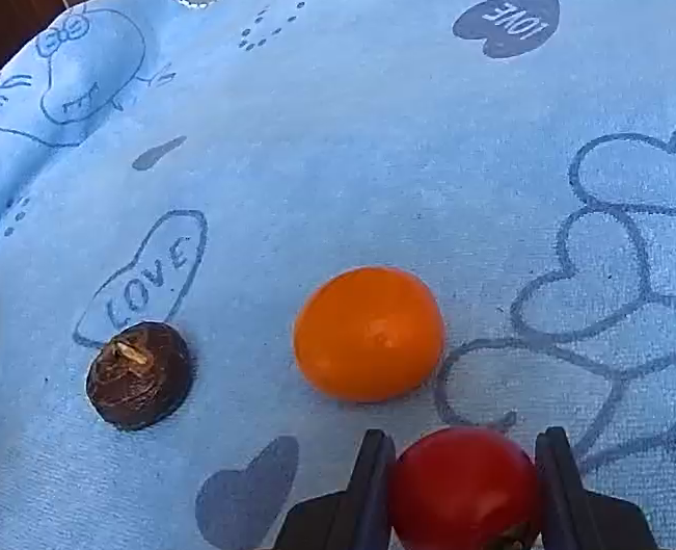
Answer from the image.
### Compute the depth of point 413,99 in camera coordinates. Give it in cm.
approx. 29.5 cm

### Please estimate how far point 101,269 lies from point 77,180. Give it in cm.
approx. 12.3 cm

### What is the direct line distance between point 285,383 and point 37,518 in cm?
approx. 10.6 cm

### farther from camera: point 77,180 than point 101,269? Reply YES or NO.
YES

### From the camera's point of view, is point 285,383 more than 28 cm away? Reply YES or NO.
NO

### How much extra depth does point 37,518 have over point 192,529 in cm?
approx. 2.7 cm

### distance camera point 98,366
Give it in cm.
approx. 21.0 cm

